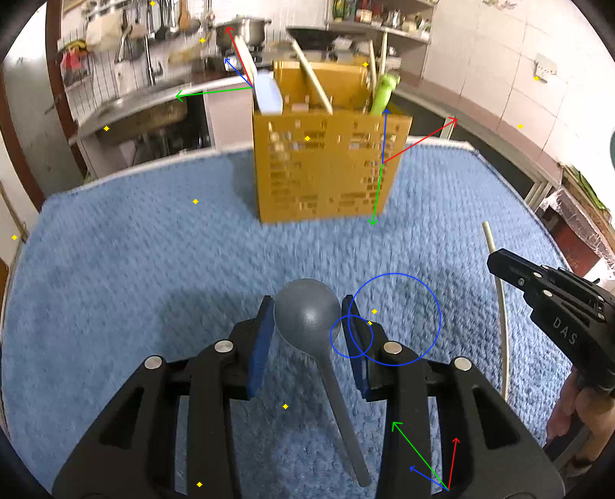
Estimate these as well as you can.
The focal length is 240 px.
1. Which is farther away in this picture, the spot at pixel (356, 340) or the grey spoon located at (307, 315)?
the grey spoon located at (307, 315)
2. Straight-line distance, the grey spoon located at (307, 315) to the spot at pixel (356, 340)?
4.0 centimetres
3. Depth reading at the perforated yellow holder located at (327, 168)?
22.4 centimetres
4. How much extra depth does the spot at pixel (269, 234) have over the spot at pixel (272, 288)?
3.9 centimetres
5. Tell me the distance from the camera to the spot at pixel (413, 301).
21.8 centimetres
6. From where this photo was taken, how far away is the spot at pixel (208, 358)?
6.8 centimetres
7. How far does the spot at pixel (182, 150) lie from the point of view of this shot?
109.4 centimetres
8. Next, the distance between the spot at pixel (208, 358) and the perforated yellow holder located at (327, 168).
20.1 centimetres
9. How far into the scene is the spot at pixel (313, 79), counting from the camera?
20.3 centimetres
